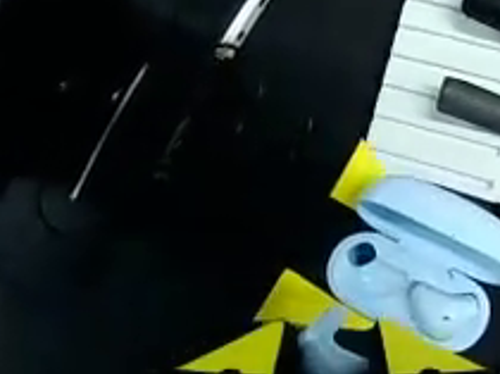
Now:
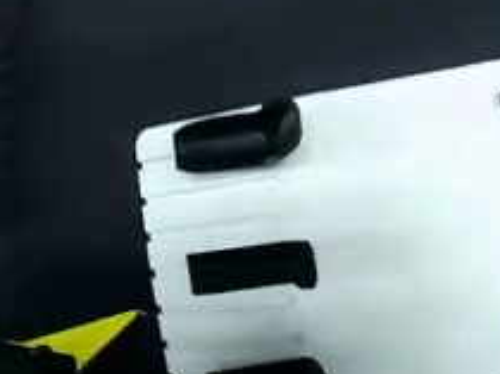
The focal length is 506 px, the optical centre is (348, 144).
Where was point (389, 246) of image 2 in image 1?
out of view
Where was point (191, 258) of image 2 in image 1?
[449, 81]
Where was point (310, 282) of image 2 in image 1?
out of view
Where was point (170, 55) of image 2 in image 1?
out of view
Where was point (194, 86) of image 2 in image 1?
out of view
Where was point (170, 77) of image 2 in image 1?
out of view
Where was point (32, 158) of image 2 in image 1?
out of view
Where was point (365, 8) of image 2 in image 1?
out of view
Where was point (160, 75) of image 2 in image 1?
out of view
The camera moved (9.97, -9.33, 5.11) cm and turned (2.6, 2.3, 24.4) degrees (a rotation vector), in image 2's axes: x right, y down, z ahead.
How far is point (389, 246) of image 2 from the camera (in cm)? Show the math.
Same point in image 1: out of view, so can't triangulate
Depth ≈ 23.4 cm
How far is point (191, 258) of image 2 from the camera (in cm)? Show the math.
Same point in image 1: (449, 81)
Lens distortion: too large to triangulate
Depth ≈ 22.3 cm
